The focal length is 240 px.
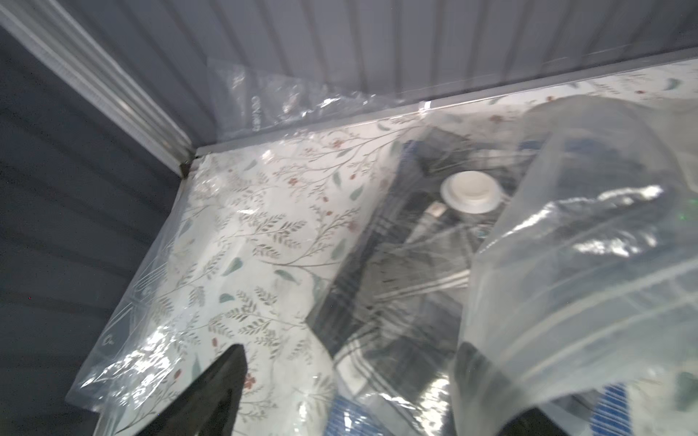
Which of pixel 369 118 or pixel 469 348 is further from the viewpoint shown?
pixel 369 118

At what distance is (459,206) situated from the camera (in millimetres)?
235

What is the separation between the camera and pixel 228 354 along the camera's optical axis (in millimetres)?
86

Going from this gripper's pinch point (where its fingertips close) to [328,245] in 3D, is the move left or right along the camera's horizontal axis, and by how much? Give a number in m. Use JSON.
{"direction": "left", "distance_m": 0.026}

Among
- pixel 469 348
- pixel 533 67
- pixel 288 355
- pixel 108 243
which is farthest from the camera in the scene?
pixel 533 67

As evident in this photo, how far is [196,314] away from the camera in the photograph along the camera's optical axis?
0.31m

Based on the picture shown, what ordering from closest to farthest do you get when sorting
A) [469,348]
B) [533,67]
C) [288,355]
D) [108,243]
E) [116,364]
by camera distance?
[469,348] → [288,355] → [116,364] → [108,243] → [533,67]

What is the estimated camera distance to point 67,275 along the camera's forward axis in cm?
31.3

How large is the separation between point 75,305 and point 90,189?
0.15 m

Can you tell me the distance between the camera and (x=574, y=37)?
13.89 inches

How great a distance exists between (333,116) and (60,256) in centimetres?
41.4

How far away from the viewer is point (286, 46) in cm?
35.2

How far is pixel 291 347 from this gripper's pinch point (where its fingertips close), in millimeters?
206

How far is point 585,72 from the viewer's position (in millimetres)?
363

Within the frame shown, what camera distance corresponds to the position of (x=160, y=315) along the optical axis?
1.059 feet

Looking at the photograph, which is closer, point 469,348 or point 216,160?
point 469,348

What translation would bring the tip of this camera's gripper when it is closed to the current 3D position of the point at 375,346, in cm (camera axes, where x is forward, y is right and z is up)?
(12.4, 2.4, -5.9)

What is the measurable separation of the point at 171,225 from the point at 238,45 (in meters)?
0.28

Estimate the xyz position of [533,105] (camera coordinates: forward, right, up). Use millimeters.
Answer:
(353, 267, 151)

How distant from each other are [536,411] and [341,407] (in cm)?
19.6

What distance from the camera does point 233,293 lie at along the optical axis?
1.038 feet

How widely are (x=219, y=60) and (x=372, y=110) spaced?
24.5cm

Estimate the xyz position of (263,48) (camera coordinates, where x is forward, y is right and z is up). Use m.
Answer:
(0.352, -0.124, 0.228)

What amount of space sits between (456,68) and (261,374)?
1.571 ft

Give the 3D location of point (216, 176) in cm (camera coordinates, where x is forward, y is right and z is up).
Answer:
(42.1, -22.8, 6.5)

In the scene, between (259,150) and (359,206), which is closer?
(359,206)

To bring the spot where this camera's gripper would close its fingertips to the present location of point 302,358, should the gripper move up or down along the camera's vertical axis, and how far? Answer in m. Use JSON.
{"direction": "down", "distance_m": 0.093}
